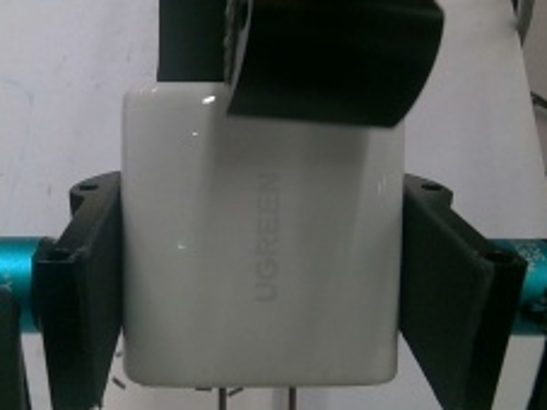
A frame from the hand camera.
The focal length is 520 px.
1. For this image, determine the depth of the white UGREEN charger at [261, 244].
~0.093 meters
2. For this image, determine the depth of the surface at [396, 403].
~0.246 meters
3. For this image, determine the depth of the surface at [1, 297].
~0.068 meters
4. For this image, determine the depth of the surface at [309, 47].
~0.088 meters
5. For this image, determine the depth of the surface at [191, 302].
~0.092 meters
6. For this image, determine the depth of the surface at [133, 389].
~0.228 meters
